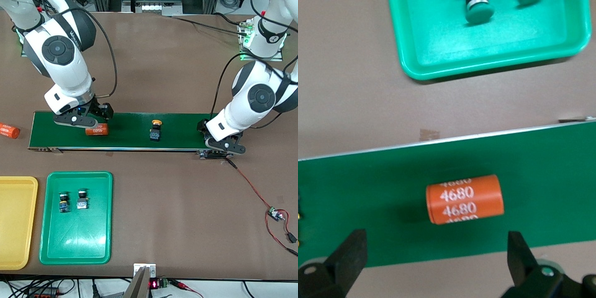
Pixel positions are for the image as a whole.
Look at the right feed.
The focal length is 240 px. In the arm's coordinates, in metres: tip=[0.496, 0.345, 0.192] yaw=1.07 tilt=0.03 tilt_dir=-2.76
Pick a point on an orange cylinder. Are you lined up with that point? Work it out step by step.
Orange cylinder: pixel (465, 198)
Going straight down, the gripper lands at: (445, 203)
Gap right in the picture: about 0.020 m
Gap up in the picture: about 0.004 m
Picture right, in the arm's axes = (cos(yaw), sin(yaw)) = (cos(1.07), sin(1.07)) = (0.480, 0.877)
Picture up, in the arm's axes = (-sin(yaw), cos(yaw)) = (-0.877, 0.480)
Move = gap right * picture right + gap up * picture up = 0.020 * (0.480, 0.877) + 0.004 * (-0.877, 0.480) = (0.006, 0.019) m
Target = tip + move = (0.496, 0.345) + (0.006, 0.019) = (0.502, 0.364) m
Distance to move = sqrt(0.006^2 + 0.019^2) = 0.01992 m
Lined up (within 0.02 m)? 0.01992 < 0.02, so yes
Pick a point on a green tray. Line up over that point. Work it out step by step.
Green tray: pixel (504, 52)
Going straight down, the gripper lands at: (445, 203)
Gap right in the picture: about 0.079 m
Gap up in the picture: about 0.175 m
Picture right, in the arm's axes = (cos(yaw), sin(yaw)) = (cos(1.07), sin(1.07)) = (0.480, 0.877)
Picture up, in the arm's axes = (-sin(yaw), cos(yaw)) = (-0.877, 0.480)
Move = gap right * picture right + gap up * picture up = 0.079 * (0.480, 0.877) + 0.175 * (-0.877, 0.480) = (-0.116, 0.153) m
Target = tip + move = (0.496, 0.345) + (-0.116, 0.153) = (0.380, 0.498) m
Distance to move = sqrt((-0.116)^2 + 0.153^2) = 0.192 m
Lined up already (within 0.02 m)? 0.192 >= 0.02, so no
